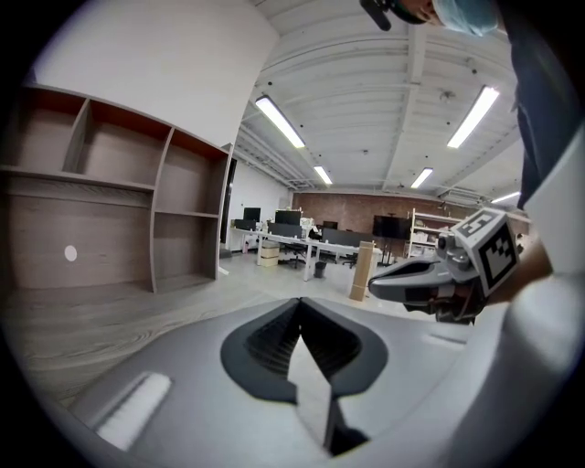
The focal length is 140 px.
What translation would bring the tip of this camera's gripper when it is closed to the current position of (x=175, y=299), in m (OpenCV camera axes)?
(-0.387, 0.161, 0.220)

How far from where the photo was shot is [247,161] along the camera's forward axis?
3.75 meters

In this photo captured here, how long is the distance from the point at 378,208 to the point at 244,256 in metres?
4.73

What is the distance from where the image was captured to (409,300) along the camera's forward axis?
0.12 metres

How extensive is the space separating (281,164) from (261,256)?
8.809 ft

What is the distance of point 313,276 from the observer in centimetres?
282.3

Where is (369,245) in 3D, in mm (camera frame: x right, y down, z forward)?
(1092, 192, 1839)

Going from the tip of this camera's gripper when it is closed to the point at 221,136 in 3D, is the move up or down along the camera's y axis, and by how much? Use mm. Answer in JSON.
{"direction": "up", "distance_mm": 549}

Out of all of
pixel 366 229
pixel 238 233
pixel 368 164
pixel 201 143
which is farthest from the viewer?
pixel 366 229

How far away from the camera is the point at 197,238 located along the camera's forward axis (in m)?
0.57

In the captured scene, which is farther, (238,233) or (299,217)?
(238,233)

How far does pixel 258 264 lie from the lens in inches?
124.54

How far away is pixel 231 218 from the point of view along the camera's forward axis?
3714mm

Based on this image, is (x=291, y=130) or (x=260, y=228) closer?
(x=291, y=130)

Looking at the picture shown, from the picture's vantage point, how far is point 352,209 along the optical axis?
15.904 ft

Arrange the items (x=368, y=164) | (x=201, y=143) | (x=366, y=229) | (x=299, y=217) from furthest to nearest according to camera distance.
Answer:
(x=366, y=229)
(x=368, y=164)
(x=299, y=217)
(x=201, y=143)

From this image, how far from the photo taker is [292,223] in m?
2.76

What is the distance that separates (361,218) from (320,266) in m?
2.90

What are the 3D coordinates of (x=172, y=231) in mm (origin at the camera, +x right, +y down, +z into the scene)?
(-507, -2, 462)

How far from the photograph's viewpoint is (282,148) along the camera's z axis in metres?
3.16

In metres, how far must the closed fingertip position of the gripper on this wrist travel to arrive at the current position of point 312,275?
2.93

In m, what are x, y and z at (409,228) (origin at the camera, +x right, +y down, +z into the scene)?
(3.776, -0.105, 3.715)

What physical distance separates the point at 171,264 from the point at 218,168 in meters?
0.47

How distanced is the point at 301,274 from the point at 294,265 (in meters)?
0.60

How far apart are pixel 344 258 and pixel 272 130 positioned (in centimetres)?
444.8

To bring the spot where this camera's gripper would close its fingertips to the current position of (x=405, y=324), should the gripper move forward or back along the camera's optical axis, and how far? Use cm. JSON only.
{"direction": "back", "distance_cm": 5.7}

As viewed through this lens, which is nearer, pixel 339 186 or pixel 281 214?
pixel 281 214
